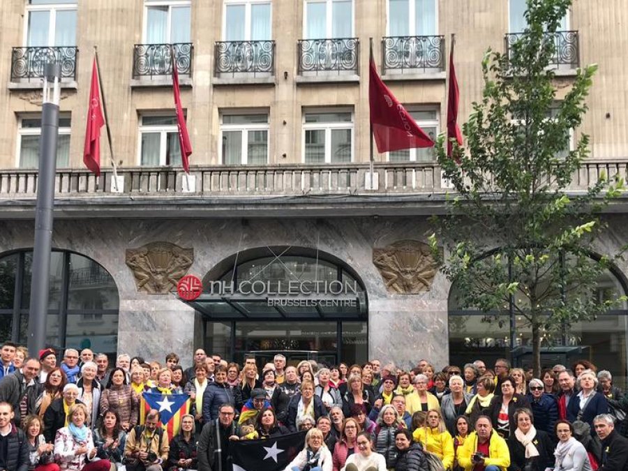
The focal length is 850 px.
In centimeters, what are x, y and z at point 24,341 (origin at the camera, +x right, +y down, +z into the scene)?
(-764, 279, 2252)

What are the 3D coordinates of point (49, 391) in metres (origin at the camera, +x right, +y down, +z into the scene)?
(-3.96, 2.33, 12.77)

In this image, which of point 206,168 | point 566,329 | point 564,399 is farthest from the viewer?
point 206,168

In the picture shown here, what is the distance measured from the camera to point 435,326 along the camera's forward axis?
69.0 ft

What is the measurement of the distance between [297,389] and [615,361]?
34.1 feet

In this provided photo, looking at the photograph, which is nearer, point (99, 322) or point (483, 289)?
point (483, 289)

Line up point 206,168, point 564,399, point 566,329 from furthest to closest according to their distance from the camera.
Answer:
point 206,168 > point 566,329 > point 564,399

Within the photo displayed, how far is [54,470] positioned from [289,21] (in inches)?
583

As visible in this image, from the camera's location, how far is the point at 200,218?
21905mm

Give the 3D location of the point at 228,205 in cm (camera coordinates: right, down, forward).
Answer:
(-212, -74, 2114)

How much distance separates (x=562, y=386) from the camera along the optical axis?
13.1 metres

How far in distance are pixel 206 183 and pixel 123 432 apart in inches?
389

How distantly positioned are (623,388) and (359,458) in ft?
36.3

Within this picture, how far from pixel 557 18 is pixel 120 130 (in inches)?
479

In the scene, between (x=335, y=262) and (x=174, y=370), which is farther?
(x=335, y=262)

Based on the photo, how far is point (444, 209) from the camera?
2069 centimetres

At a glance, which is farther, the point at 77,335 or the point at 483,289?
the point at 77,335

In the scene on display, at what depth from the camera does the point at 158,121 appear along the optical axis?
77.0 ft

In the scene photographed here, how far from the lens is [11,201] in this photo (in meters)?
21.7

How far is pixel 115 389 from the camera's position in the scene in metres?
13.3

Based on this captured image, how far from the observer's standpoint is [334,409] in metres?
12.8

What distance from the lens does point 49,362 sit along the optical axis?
13278 millimetres

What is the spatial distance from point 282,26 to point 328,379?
482 inches
